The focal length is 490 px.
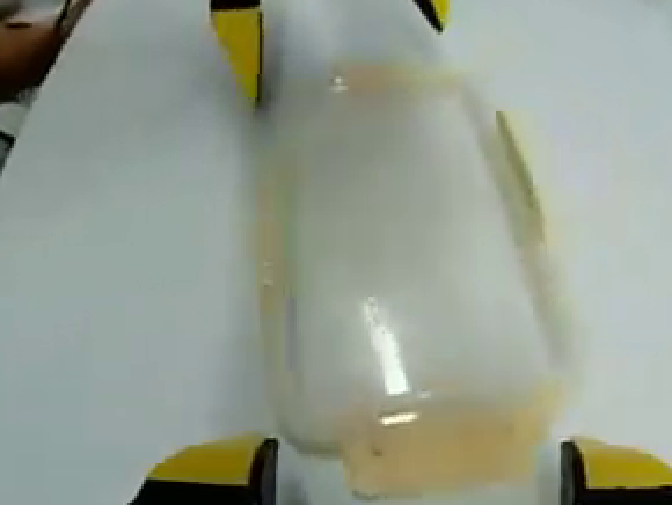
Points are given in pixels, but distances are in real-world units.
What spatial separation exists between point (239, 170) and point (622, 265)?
180 mm

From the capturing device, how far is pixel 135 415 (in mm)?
170

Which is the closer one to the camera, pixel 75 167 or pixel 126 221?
pixel 126 221

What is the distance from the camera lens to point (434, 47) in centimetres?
27.7

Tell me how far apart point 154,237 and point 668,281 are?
0.747 ft

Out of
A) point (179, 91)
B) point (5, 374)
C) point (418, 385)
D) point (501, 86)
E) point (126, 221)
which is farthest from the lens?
point (179, 91)

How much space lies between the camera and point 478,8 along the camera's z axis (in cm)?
30.3

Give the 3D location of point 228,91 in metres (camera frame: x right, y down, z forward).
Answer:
(-0.065, -0.093, 0.273)

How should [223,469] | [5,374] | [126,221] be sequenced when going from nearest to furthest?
[223,469] < [5,374] < [126,221]

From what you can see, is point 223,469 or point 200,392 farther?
point 200,392

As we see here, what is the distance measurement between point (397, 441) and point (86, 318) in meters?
0.14

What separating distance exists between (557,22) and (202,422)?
32.1 cm

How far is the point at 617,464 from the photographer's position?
8.4 cm

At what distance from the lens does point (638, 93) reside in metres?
0.24

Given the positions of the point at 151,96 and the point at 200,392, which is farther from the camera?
the point at 151,96

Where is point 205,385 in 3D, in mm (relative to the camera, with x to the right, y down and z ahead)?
(-50, 49, 174)

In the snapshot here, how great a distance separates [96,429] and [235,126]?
0.17 meters

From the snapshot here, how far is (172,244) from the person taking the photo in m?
0.21

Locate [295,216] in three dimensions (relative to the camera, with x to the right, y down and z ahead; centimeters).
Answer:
(-1.8, -1.5, 21.3)

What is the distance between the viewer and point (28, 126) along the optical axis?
0.29 meters

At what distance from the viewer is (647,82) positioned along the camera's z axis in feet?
0.80

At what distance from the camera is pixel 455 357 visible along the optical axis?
16.7 centimetres

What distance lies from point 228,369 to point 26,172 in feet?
0.65
